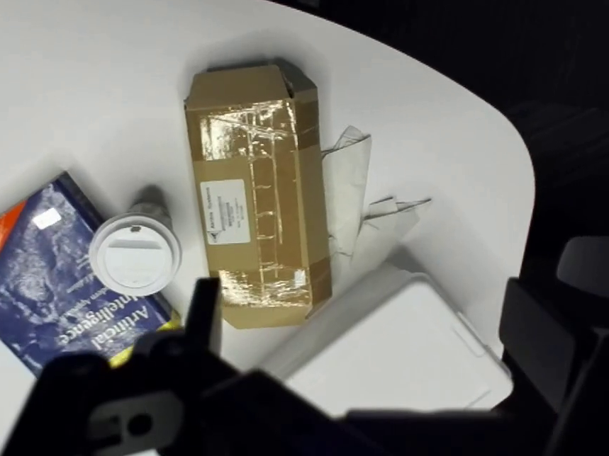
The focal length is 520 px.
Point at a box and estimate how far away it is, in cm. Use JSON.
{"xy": [249, 105], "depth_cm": 54.7}
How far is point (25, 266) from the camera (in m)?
0.601
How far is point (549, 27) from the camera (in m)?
1.346
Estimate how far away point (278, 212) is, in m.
0.585
